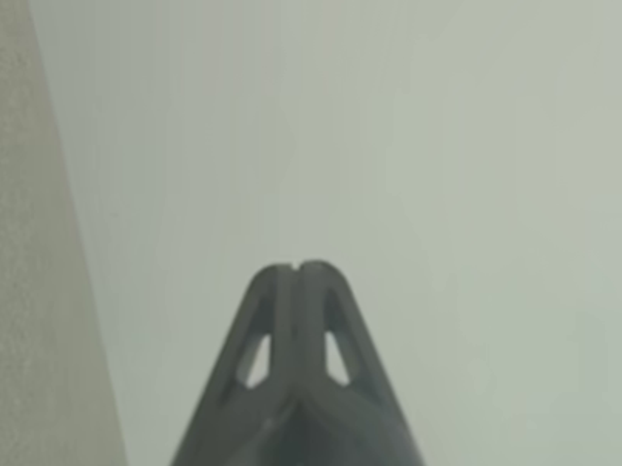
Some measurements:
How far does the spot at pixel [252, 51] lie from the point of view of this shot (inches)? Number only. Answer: 24.1
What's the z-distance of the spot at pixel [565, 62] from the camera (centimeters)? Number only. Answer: 58.1
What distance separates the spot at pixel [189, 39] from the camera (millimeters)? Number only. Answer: 612
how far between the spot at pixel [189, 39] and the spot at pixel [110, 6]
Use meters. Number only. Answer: 0.066
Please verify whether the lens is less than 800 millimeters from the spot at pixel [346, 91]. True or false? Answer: True
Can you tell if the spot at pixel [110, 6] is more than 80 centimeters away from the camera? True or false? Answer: False
